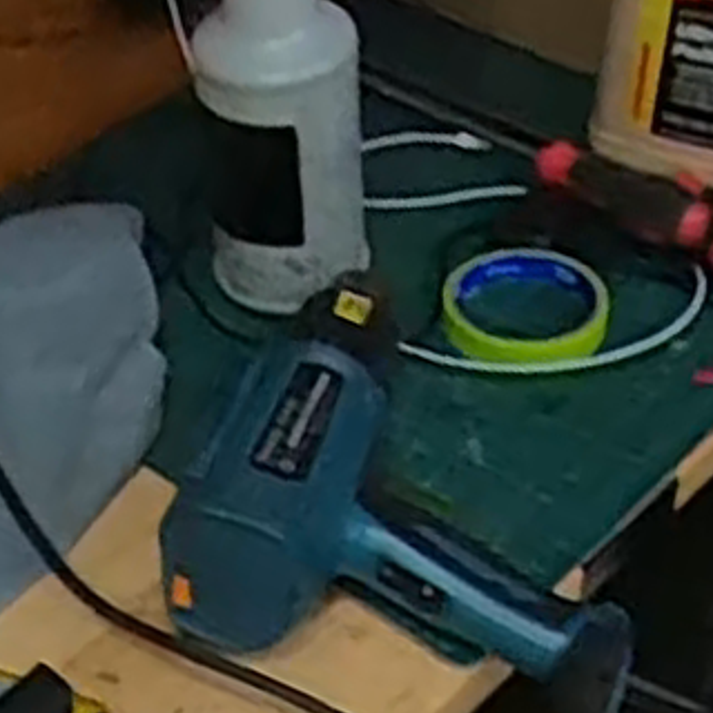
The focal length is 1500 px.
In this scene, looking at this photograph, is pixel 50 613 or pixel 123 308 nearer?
pixel 50 613

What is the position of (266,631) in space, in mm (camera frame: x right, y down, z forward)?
(-38, 117, 632)

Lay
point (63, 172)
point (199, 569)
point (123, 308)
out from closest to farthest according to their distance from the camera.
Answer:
point (199, 569), point (123, 308), point (63, 172)

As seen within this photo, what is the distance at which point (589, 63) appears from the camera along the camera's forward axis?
1005 mm

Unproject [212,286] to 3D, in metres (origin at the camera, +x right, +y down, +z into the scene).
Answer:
(-0.080, -0.039, 0.831)

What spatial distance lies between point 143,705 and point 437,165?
0.41m

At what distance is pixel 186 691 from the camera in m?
0.65

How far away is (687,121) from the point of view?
874mm

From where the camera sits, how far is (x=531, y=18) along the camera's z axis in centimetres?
101.3

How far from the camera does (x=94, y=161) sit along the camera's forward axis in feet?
3.06

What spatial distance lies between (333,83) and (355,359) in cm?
14.2

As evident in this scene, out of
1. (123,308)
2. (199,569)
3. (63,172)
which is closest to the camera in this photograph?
(199,569)

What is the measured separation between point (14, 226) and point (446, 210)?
0.823 ft

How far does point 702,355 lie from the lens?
0.80m

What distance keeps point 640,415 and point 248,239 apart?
22.2 centimetres

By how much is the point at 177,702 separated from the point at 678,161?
0.44 m

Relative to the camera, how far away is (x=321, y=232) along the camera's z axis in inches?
31.24

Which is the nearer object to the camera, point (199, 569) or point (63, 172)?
point (199, 569)

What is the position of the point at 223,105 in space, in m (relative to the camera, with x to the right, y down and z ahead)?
(-0.066, -0.124, 0.752)

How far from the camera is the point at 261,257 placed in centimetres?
80.7

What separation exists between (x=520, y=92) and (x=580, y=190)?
213mm

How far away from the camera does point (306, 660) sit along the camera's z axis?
2.104 ft
